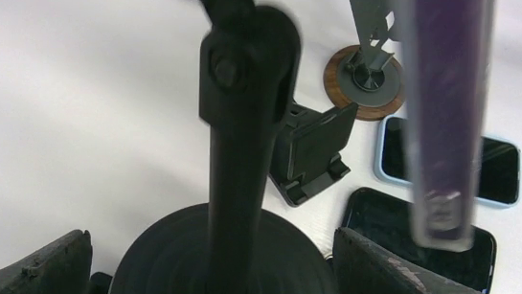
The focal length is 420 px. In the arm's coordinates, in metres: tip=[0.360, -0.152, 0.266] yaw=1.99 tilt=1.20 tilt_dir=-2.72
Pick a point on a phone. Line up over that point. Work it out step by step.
Phone: pixel (498, 185)
Spot straight below the gripper: (214, 289)
Gap right in the image ≈ 0.296 m
Gap up in the image ≈ 0.101 m
Image right, in the arm's axes = (cos(yaw), sin(yaw)) = (cos(1.99), sin(1.99)) = (-0.407, 0.913)
Image up, in the arm's axes = (-sin(yaw), cos(yaw)) = (-0.913, -0.407)
Move = gap right × image right + gap up × image up = 0.296 × (-0.407, 0.913) + 0.101 × (-0.913, -0.407) = (-0.213, 0.229) m
New position = tip + move = (0.360, -0.152) + (-0.213, 0.229) = (0.147, 0.077) m
Length of the move = √((-0.213)² + 0.229²) = 0.313 m
Lined up before moving (within 0.02 m)? 0.313 ≥ 0.02, so no
